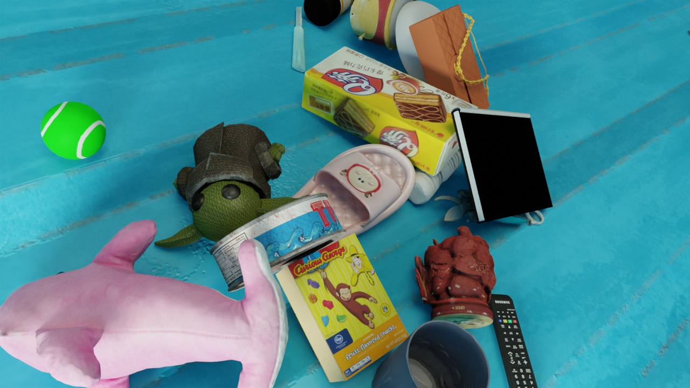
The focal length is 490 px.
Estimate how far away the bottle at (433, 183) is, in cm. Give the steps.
Endpoints: (459, 150), (413, 203)
True size ≈ 10.2 cm
Apparent size = √((459 - 413)² + (203 - 150)²) = 70 px
Depth = focal length · true size / apparent size = 490 · 10.2 / 70 = 71.4 cm
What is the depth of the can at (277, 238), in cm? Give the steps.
Endpoints: (219, 268), (333, 211)
True size ≈ 12.9 cm
Apparent size = √((333 - 219)² + (268 - 211)²) = 127 px
Depth = focal length · true size / apparent size = 490 · 12.9 / 127 = 49.8 cm
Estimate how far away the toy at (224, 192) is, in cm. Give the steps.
Endpoints: (154, 243), (279, 176)
True size ≈ 16.1 cm
Apparent size = √((279 - 154)² + (243 - 176)²) = 142 px
Depth = focal length · true size / apparent size = 490 · 16.1 / 142 = 55.6 cm
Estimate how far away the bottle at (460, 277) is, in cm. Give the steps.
Endpoints: (463, 225), (463, 327)
True size ≈ 12.2 cm
Apparent size = 327 - 225 = 102 px
Depth = focal length · true size / apparent size = 490 · 12.2 / 102 = 58.6 cm
